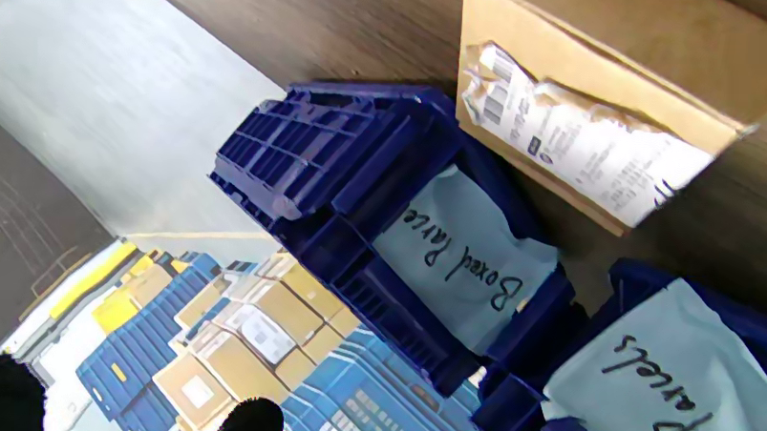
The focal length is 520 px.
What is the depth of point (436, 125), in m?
0.324
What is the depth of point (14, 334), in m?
0.721
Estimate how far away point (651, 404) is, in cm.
26.6
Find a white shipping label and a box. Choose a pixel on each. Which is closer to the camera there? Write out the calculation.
White shipping label: pixel (628, 164), depth ≈ 20.3 cm
Box: pixel (624, 71), depth ≈ 16.7 cm
Compare the depths: 16.7 < 20.3
Answer: box
